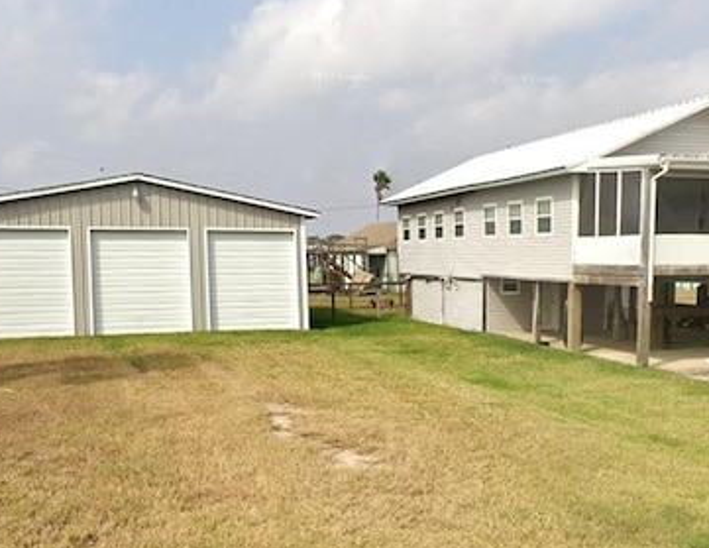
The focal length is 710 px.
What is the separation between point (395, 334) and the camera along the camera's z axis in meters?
18.9

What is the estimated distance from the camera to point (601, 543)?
4.73 metres

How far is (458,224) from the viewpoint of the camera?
21.7 m

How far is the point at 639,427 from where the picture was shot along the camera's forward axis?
324 inches

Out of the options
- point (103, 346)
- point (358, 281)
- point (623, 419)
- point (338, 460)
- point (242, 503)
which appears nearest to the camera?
point (242, 503)

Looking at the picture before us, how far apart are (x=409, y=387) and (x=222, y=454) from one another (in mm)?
4415

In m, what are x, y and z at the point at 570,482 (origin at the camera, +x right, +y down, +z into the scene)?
(1.88, 1.81, 6.04)

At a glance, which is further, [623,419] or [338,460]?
[623,419]

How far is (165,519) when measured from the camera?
17.3 ft

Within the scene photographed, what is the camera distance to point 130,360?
1375 cm

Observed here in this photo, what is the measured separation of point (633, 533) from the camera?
4901mm

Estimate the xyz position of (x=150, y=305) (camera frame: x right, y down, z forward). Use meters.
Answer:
(-5.10, 0.81, 18.43)

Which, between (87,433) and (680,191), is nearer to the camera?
(87,433)

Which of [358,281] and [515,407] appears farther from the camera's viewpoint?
[358,281]

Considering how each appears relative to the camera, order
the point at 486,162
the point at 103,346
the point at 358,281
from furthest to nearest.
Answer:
the point at 358,281
the point at 486,162
the point at 103,346

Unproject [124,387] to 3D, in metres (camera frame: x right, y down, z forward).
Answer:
(-3.35, 1.68, 10.77)

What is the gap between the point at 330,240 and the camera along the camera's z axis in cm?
6395

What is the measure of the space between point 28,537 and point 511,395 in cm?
692

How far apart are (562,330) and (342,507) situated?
590 inches

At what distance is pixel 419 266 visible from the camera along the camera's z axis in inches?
979

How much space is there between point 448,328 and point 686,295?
59.0 ft

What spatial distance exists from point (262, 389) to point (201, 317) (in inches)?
329

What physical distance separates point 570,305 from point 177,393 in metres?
9.29
